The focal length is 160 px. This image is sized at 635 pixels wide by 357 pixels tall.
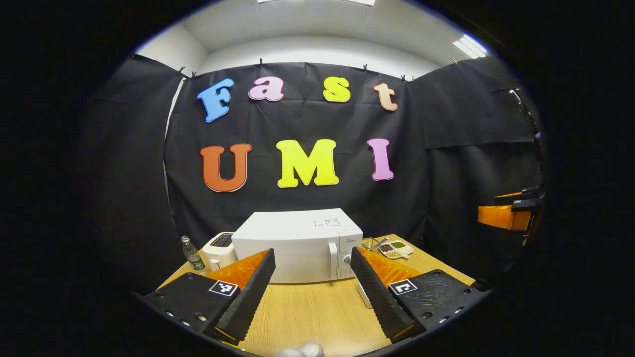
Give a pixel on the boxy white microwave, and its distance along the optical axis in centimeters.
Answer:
(292, 245), 40.3 centimeters

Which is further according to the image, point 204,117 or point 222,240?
point 204,117

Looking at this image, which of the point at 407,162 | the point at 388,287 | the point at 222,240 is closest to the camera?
the point at 388,287

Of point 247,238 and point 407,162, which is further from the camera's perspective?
point 407,162

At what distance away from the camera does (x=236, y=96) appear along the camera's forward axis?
29.69 inches

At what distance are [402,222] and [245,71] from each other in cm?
158.3

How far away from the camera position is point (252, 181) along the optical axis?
0.799m

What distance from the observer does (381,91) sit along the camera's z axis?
89.1 cm

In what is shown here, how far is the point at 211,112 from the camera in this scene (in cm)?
71.9

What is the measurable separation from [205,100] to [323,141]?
82.1 cm

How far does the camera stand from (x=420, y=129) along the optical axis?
0.903 meters

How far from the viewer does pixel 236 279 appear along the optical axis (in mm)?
77

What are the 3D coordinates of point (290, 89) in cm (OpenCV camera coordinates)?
(-15.5, -64.2, 82.5)

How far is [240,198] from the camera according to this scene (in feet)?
2.560

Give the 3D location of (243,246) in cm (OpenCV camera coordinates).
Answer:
(-20.8, 21.4, 38.6)

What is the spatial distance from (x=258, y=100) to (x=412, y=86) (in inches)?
46.04

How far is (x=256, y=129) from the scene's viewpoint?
0.799 meters

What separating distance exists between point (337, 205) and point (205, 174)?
770 mm

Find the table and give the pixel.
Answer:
[317, 312]
